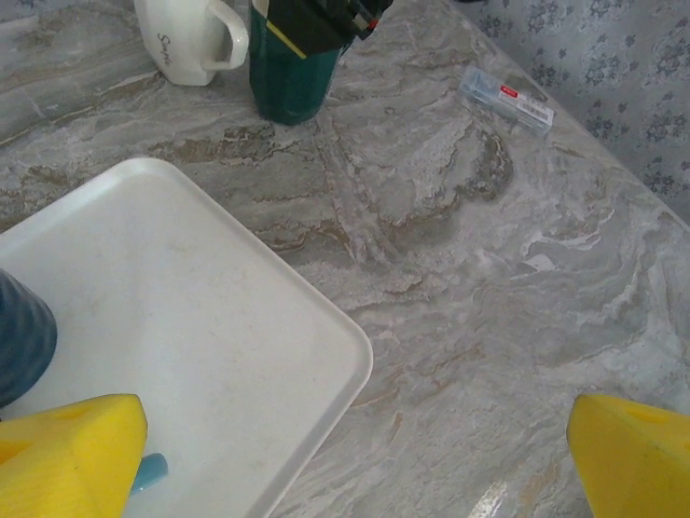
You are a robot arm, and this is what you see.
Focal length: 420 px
<question>What is the vector from the point where the gripper's fingertips close together to the teal mug? Camera axes: x right, y down, z forward. Unit: centimetres.</question>
<answer>(-5.2, -18.8, 26.8)</answer>
